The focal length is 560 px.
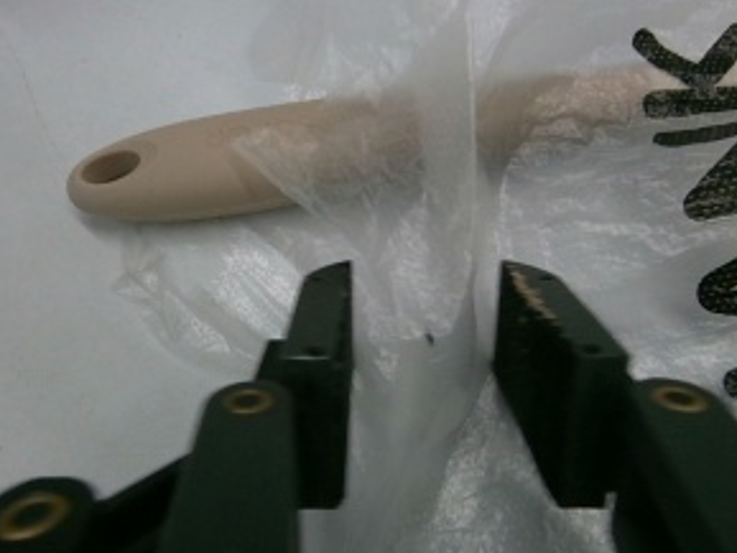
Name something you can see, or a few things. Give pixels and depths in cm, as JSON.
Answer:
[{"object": "brush", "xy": [248, 169], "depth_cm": 10.9}]

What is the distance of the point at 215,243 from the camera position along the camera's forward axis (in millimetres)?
124

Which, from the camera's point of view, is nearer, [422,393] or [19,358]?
[422,393]

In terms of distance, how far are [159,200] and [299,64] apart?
0.056 metres

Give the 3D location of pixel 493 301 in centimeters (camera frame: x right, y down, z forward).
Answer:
(2.2, 0.4, 9.7)

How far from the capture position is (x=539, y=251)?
101 millimetres

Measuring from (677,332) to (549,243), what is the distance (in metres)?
0.026

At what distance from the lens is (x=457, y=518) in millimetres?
82

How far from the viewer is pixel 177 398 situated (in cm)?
10.9

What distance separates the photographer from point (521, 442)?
0.285 ft

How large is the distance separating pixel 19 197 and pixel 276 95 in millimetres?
67

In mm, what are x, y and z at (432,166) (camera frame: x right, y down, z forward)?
(13, -22, 110)

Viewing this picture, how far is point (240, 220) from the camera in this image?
0.116 m

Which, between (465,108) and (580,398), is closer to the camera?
(580,398)

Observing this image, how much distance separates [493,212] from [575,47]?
0.059m

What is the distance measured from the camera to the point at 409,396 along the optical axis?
3.53 inches

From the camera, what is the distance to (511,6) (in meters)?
0.147

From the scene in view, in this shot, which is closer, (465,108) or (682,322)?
(682,322)
